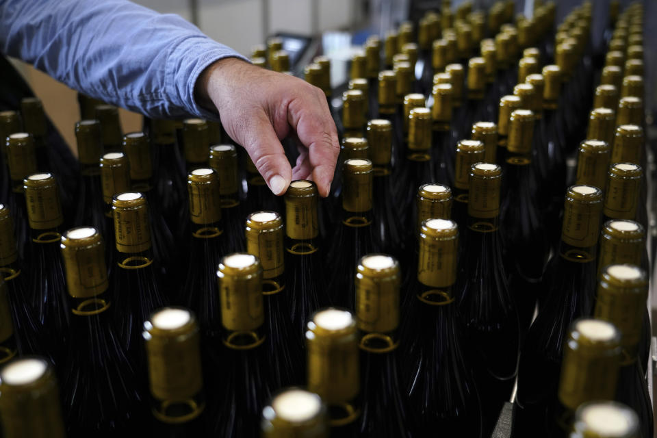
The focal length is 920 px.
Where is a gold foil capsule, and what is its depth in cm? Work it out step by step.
Location: (174, 363)
Opposite edges: (170, 307), (179, 421)
Size in pixels = √((179 − 170)² + (421 − 307)²) = 114 px
Physical size ≈ 5.5 cm
Distance = focal length × physical size / size in pixels = 920 × 5.5 / 114 = 44.4 cm
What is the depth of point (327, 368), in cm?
43.8
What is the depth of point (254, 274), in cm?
46.5
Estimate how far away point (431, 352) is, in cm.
60.3
